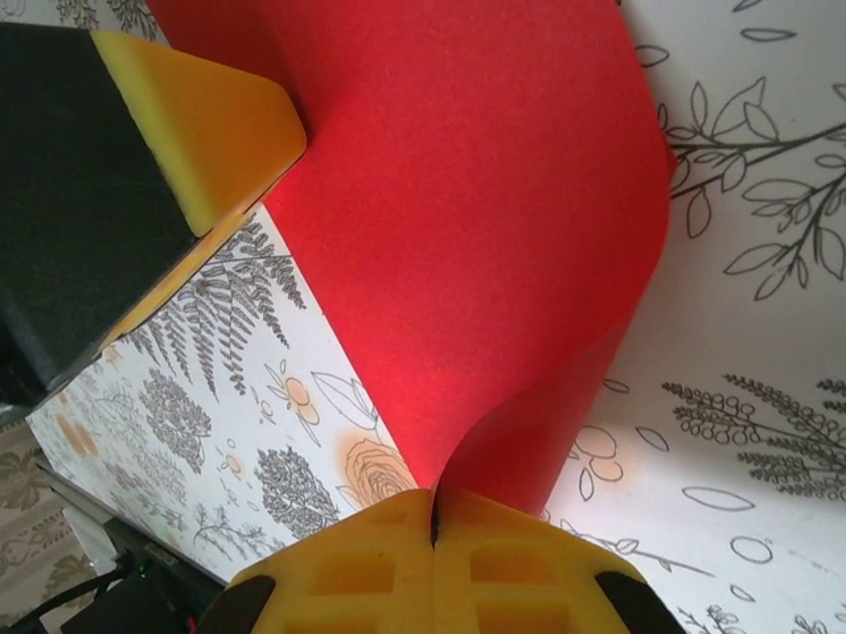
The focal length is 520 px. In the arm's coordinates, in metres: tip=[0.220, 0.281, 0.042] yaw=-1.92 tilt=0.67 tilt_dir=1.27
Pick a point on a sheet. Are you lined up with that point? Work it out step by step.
Sheet: at (463, 198)
Spot straight below the gripper: (517, 425)
Offset right in the image ≈ -0.014 m
Offset up in the image ≈ 0.049 m
Image right, in the arm's axes = (cos(yaw), sin(yaw)) = (cos(-1.92), sin(-1.92)) = (-0.342, -0.940)
Image up, in the arm's axes = (-sin(yaw), cos(yaw)) = (0.940, -0.342)
Move = offset right × image right + offset up × image up = -0.014 × (-0.342, -0.940) + 0.049 × (0.940, -0.342) = (0.051, -0.004) m
Target = tip + move = (0.220, 0.281) + (0.051, -0.004) = (0.271, 0.277) m
Length of the move = √(0.051² + (-0.004)²) = 0.051 m
Lined up (within 0.02 m)? 0.051 ≥ 0.02, so no
